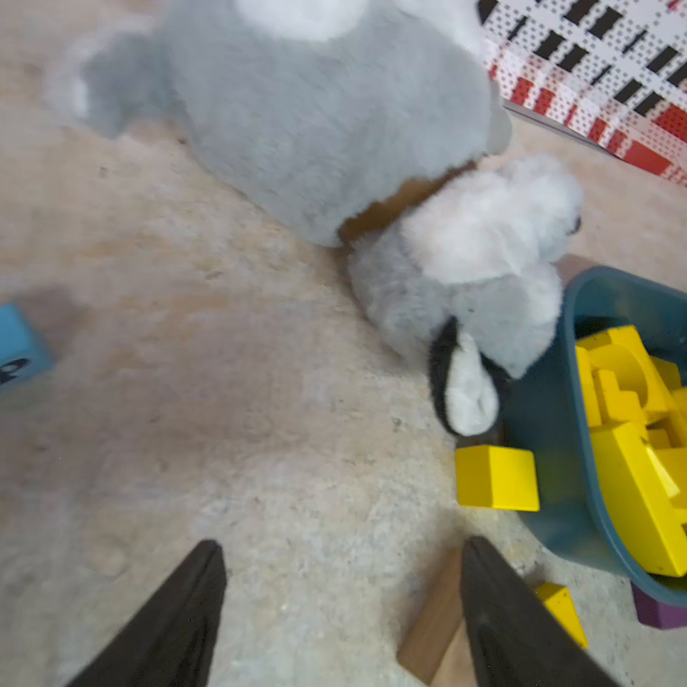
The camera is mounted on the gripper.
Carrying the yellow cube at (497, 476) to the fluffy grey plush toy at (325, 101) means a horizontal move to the left in the frame.
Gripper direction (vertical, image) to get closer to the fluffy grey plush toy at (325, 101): up.
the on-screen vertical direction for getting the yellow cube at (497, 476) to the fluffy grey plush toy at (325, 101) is up
